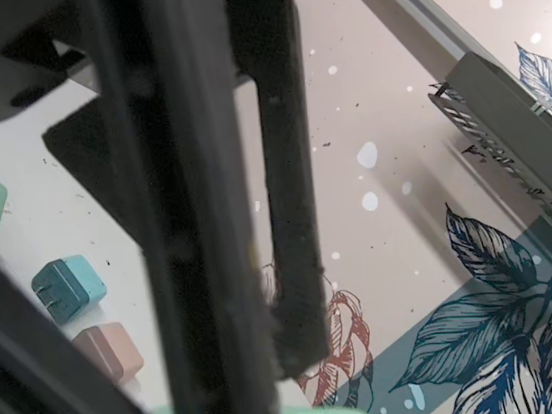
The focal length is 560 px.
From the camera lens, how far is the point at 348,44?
820 millimetres

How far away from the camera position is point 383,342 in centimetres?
72.8

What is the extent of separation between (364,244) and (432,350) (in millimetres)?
149

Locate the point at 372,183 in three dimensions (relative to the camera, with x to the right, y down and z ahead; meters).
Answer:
(0.129, -0.032, 0.772)

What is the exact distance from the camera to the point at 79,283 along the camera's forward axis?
0.432 meters

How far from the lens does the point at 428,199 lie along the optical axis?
73.8 cm

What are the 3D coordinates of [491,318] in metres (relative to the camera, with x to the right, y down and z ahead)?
(0.254, 0.122, 0.686)

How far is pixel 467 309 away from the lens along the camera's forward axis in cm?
69.7

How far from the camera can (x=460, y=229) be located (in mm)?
717

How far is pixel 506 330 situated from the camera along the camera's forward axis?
2.222 ft

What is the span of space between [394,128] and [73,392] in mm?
744

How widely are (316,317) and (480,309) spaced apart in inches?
24.64

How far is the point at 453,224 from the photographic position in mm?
721

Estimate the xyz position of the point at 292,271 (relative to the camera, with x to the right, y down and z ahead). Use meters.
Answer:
(0.003, 0.012, 0.119)

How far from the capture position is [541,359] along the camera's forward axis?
65.8 cm
